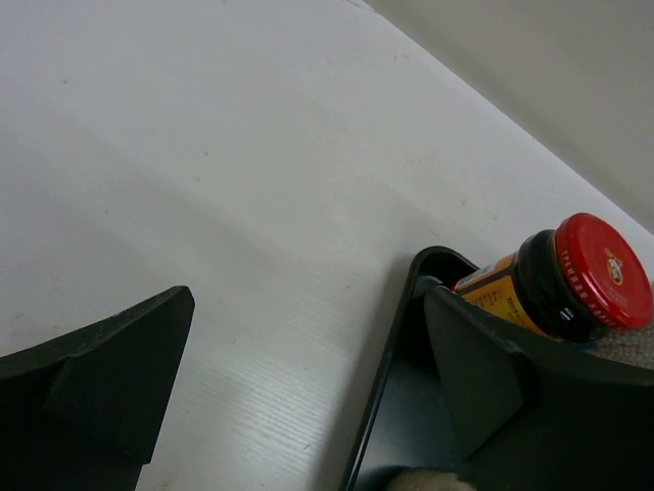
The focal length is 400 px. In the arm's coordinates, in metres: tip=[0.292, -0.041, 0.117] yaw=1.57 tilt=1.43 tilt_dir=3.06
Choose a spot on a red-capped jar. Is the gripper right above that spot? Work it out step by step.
Red-capped jar: at (575, 283)
Spot straight below the gripper: (224, 361)
Error right in the picture: about 0.134 m
Error up in the picture: about 0.023 m
Picture right, in the arm's axes = (cos(yaw), sin(yaw)) = (cos(1.57), sin(1.57)) = (0.001, 1.000)
Picture up, in the arm's axes = (-sin(yaw), cos(yaw)) = (-1.000, 0.001)
Move = error right * picture right + error up * picture up = 0.134 * (0.001, 1.000) + 0.023 * (-1.000, 0.001) = (-0.023, 0.134) m
Goal = tip + move = (0.292, -0.041) + (-0.023, 0.134) = (0.269, 0.093) m
Distance to move = sqrt((-0.023)^2 + 0.134^2) = 0.136 m
Lined up (within 0.02 m)? 0.136 >= 0.02, so no
